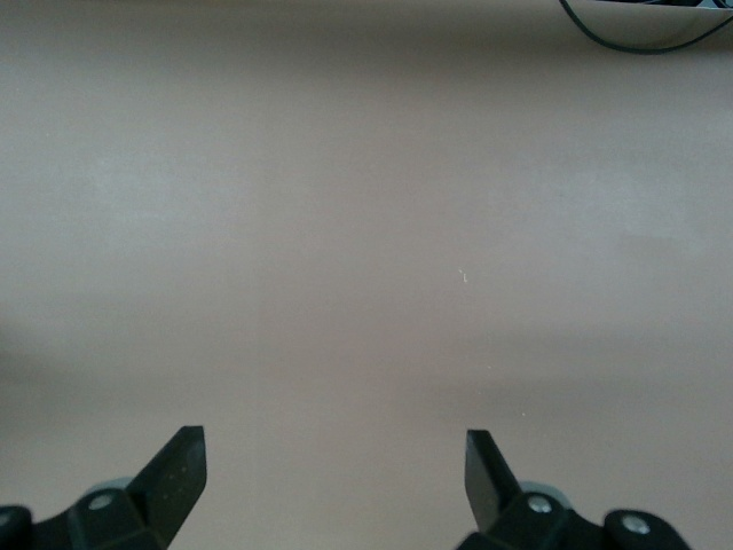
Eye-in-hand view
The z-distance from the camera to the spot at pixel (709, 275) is 58 cm.
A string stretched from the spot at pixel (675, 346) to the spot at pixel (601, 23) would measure 43 cm.
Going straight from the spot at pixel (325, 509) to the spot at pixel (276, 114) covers 51 cm.
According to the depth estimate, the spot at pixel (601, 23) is 55 cm from the camera.
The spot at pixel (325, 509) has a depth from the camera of 58 cm.
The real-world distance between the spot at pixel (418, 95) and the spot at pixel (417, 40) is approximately 7 cm.
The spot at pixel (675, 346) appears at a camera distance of 58 cm.
